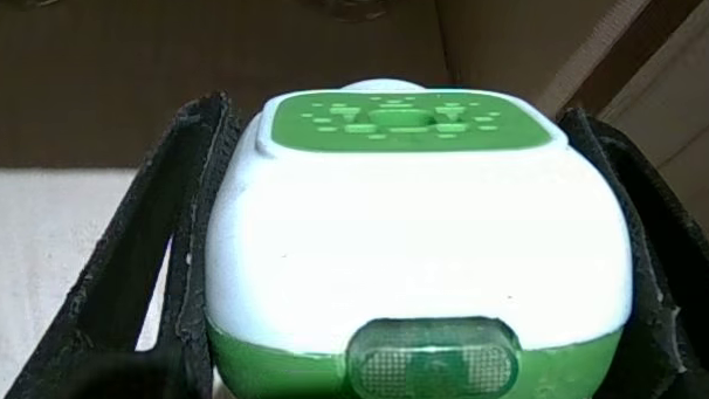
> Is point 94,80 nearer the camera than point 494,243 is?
no
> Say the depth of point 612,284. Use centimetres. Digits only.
7.9
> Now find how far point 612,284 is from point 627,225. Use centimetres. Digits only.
1.3
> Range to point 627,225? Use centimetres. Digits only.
8.9
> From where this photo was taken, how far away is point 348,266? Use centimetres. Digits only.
7.5
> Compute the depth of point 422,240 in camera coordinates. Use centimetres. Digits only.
7.6
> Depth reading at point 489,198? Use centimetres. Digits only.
7.8
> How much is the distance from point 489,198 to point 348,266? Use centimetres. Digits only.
1.7
